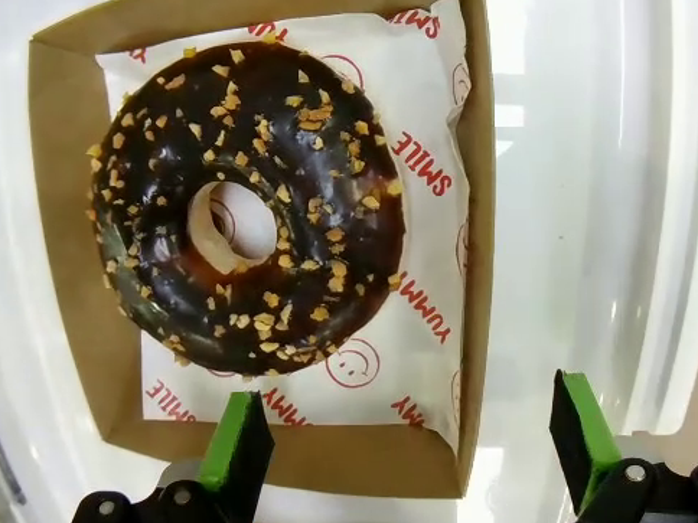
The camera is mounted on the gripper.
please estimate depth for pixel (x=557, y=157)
137 millimetres

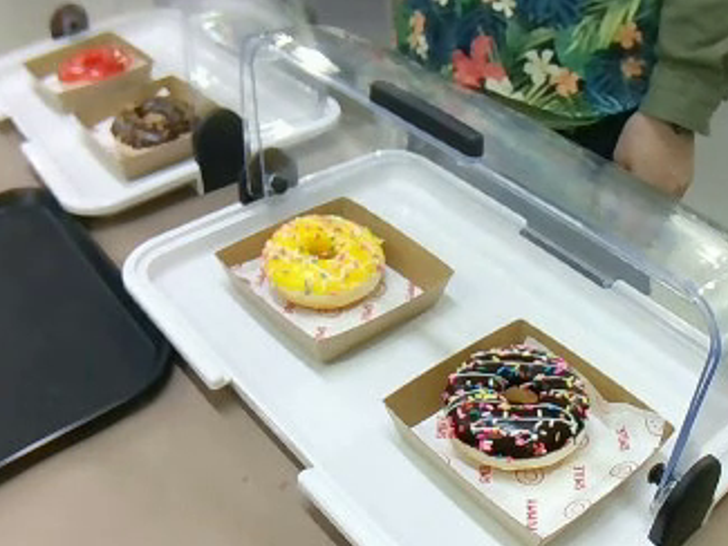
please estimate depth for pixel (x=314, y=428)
536 millimetres

